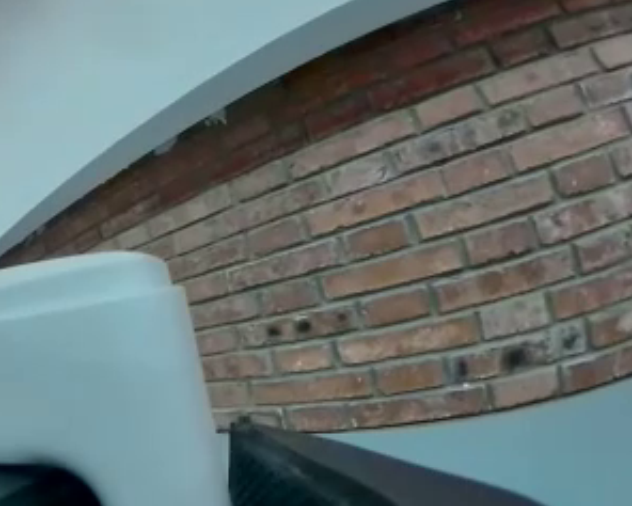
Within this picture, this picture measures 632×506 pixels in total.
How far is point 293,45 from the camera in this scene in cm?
50.7

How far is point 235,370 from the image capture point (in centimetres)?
62.3

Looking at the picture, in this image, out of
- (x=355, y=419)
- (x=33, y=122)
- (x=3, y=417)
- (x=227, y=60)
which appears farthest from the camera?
(x=33, y=122)

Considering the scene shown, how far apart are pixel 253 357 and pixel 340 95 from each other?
526 millimetres

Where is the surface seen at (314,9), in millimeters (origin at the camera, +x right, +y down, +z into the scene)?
(23, -383, 462)

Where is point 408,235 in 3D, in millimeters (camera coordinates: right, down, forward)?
(153, -28, 553)

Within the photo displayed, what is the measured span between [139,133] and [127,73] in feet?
0.492

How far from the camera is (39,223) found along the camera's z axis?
2.469ft

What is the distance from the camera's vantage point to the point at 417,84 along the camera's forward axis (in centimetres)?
55.2

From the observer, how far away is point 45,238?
0.820m

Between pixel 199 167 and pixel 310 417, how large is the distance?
1.846 feet

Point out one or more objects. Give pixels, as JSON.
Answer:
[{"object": "handle", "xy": [139, 440]}]

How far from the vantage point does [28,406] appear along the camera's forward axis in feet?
0.148

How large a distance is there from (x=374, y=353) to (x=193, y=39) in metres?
0.658

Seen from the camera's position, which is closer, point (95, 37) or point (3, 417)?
point (3, 417)

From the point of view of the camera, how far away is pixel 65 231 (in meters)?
0.790

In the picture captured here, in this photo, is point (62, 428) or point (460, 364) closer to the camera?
point (62, 428)

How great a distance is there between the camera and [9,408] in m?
0.043
